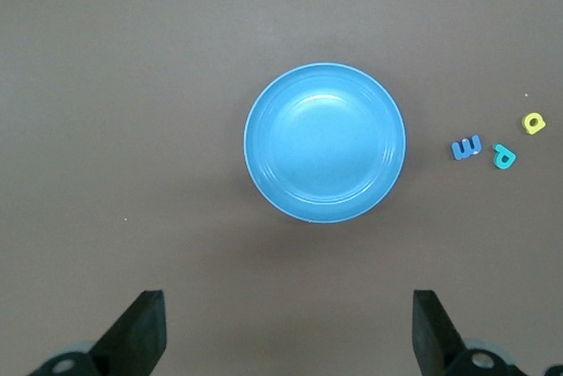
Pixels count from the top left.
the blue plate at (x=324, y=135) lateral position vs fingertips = 20 mm right
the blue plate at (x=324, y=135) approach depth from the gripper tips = 371 mm
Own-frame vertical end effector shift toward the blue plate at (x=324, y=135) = up
